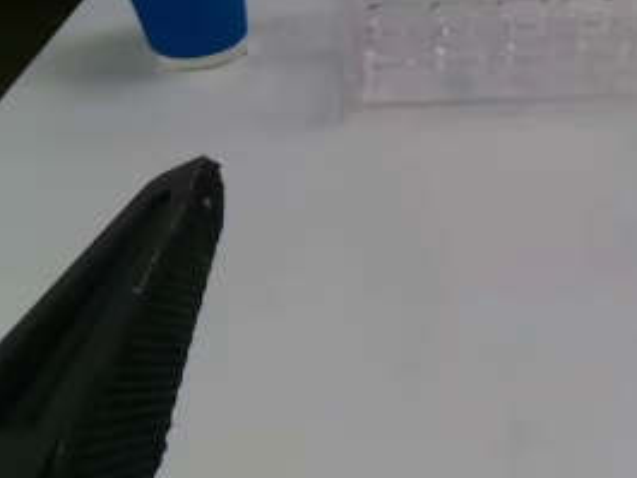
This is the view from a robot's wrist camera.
point [277, 106] z distance from camera = 431 millimetres
point [167, 3] z distance from camera = 441 millimetres
point [167, 371] z distance from camera = 100 millimetres
